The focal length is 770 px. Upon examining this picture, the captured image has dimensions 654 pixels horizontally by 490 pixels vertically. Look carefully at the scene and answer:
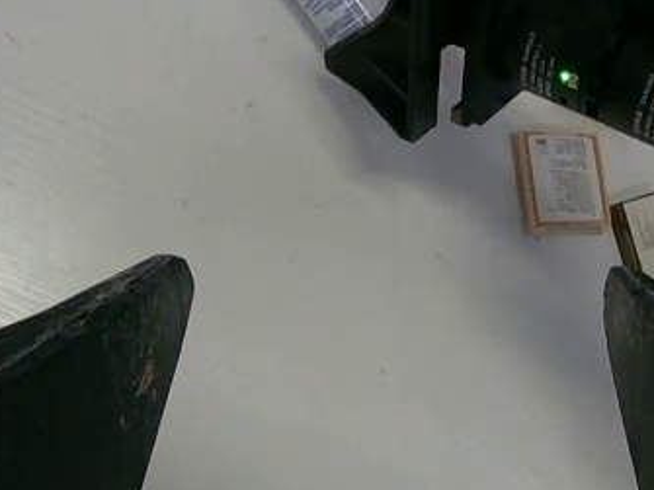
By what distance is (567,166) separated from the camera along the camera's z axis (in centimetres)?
49.8

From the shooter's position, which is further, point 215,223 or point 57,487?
point 215,223

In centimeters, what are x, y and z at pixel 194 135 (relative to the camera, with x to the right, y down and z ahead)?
(-6.8, -5.7, 40.5)

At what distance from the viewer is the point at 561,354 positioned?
19.16 inches

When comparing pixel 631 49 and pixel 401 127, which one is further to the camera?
pixel 401 127

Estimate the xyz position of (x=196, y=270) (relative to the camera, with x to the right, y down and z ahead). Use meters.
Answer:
(-0.064, 0.012, 0.397)

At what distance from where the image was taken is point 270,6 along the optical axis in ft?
1.424

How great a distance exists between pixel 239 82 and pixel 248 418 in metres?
0.176

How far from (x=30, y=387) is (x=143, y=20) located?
0.337 metres

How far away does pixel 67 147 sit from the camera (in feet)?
1.243

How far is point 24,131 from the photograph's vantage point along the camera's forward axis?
0.372 meters

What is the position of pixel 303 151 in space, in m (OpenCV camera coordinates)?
(-0.012, -0.052, 0.430)

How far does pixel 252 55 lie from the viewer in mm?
425

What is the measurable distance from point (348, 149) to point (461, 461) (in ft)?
0.628

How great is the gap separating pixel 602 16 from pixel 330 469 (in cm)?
26.2

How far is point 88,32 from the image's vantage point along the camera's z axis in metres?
0.389

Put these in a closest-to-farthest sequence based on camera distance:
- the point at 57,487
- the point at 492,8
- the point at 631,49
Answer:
the point at 57,487
the point at 631,49
the point at 492,8

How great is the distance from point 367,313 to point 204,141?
12.9 cm

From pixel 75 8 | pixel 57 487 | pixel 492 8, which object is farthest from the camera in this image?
pixel 75 8

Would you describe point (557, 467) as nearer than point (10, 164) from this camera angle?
No

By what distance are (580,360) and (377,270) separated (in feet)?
0.522

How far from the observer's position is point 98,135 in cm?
38.5

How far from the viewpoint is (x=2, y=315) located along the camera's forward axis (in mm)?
358
